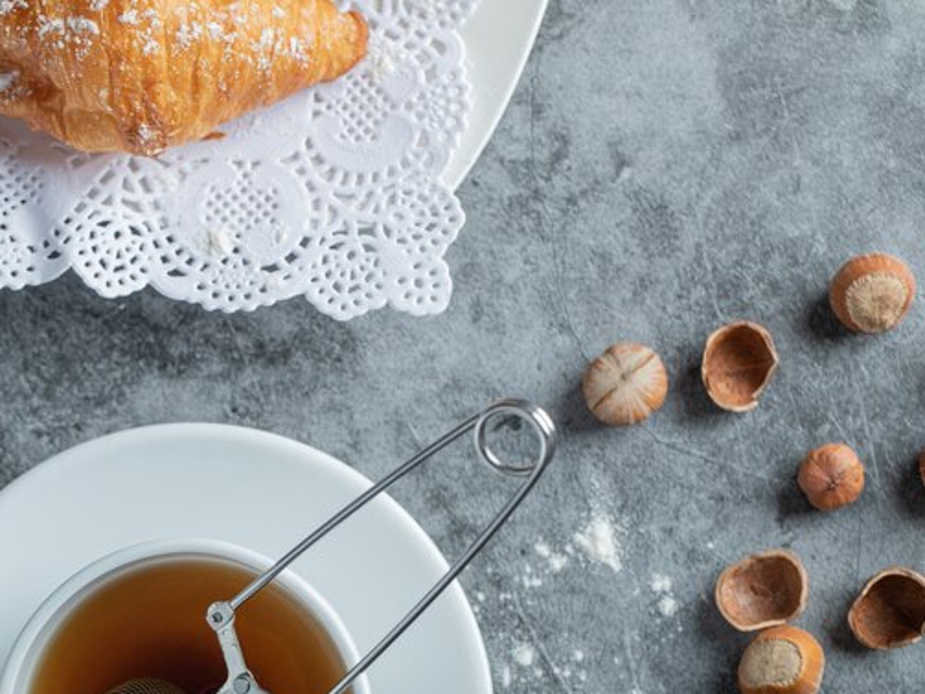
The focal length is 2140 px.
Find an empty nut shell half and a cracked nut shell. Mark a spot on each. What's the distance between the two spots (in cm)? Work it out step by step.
Empty nut shell half: pixel (762, 589), depth ≈ 52.7 cm
Cracked nut shell: pixel (738, 365), depth ≈ 53.3 cm
Offset across the image ≈ 5.6 cm
Depth offset = 53.3 - 52.7 = 0.6 cm
Distance = sqrt(offset across the image^2 + depth offset^2) = sqrt(5.6^2 + 0.6^2) = 5.6 cm
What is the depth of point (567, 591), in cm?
52.2
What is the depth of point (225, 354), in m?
0.522
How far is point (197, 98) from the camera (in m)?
0.476
